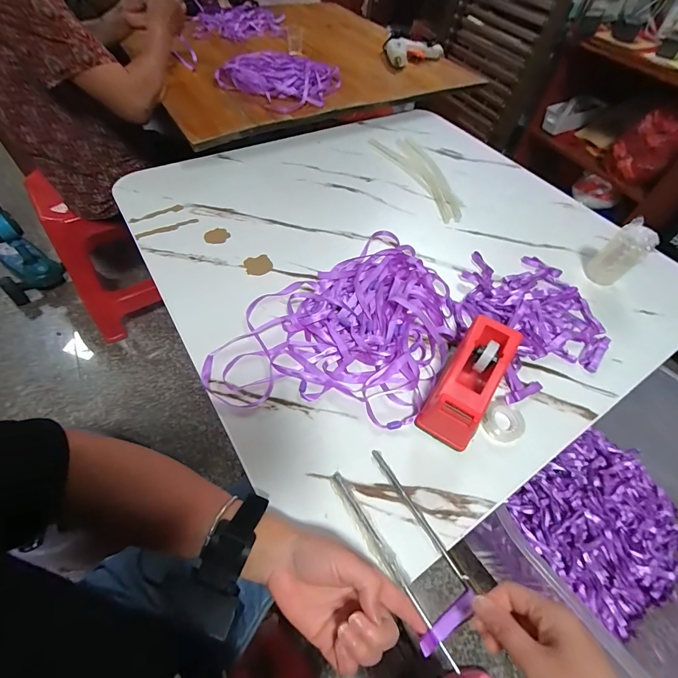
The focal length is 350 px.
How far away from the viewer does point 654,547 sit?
63.1 centimetres

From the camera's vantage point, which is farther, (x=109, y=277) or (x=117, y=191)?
(x=109, y=277)

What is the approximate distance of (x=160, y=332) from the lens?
132.9cm

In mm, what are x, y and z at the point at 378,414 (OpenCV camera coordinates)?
(47, 91, 414)

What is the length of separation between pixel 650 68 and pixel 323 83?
1.112 metres

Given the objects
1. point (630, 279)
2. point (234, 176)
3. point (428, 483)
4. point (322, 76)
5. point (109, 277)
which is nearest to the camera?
point (428, 483)

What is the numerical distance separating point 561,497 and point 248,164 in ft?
2.962

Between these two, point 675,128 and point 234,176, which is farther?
point 675,128

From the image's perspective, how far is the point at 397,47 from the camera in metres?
0.969

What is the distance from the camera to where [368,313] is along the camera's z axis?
465 millimetres

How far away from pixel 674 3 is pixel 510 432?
1.823 meters

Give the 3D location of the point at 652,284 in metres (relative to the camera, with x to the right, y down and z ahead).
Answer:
(0.534, -0.093, 0.591)

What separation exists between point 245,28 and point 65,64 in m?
0.639

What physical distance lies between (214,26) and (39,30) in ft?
2.203

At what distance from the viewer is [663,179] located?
4.083 feet

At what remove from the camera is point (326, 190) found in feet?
2.273

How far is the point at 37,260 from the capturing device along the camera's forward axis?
1.361 meters

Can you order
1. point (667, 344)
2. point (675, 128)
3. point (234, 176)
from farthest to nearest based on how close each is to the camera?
point (675, 128) > point (234, 176) > point (667, 344)

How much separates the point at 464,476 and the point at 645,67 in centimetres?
153.8

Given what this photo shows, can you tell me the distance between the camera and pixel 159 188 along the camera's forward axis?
0.657 metres

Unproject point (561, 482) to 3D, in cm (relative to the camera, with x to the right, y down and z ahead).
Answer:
(43.2, 27.9, 67.3)

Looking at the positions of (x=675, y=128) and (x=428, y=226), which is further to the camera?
(x=675, y=128)

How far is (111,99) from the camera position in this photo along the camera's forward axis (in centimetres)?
74.2
